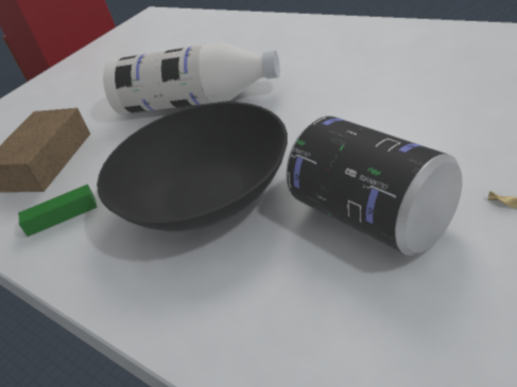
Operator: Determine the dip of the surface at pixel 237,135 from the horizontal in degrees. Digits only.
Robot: 47
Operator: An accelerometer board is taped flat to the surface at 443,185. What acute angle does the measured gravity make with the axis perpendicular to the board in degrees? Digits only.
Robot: 90
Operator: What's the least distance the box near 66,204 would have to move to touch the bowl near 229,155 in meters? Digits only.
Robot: 0.035
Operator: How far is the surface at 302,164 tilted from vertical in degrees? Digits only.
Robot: 35
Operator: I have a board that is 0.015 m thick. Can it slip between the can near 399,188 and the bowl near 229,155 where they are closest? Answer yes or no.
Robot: No.
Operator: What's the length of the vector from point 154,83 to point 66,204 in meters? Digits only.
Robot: 0.177
